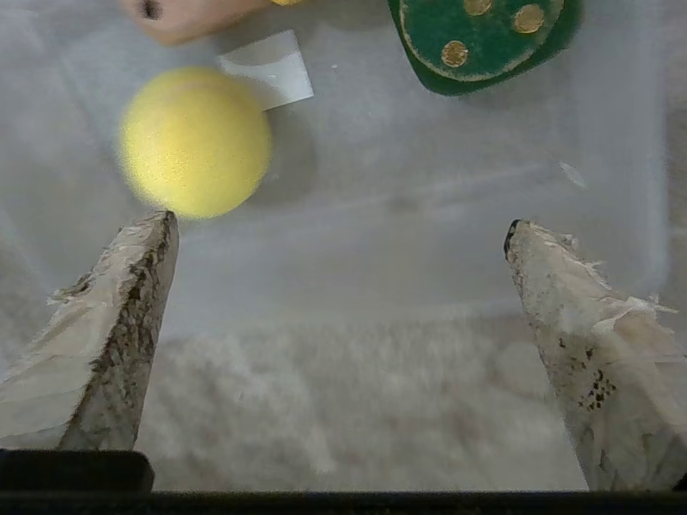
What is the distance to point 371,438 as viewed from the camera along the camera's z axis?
1.127 feet

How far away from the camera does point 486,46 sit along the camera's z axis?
15.4 centimetres

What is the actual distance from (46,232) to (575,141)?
349 millimetres

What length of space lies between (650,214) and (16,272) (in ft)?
1.439

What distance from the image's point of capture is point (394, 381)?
310 mm

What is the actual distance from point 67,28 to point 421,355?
0.283 meters

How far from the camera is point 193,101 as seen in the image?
0.188 m

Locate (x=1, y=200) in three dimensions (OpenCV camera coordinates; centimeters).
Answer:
(-26.0, -4.3, 32.9)

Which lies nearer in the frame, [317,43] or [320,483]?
[317,43]

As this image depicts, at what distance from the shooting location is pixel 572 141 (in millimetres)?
213

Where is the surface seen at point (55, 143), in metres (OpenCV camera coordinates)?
(-0.190, -0.075, 0.290)

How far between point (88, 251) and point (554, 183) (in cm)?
30.7

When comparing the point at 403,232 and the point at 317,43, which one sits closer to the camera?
the point at 317,43

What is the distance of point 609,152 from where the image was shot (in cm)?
21.2

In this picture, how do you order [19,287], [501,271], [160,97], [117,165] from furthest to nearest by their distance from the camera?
[19,287] > [117,165] > [501,271] > [160,97]

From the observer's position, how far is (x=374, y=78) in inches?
8.74

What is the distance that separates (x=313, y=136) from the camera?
0.801 feet
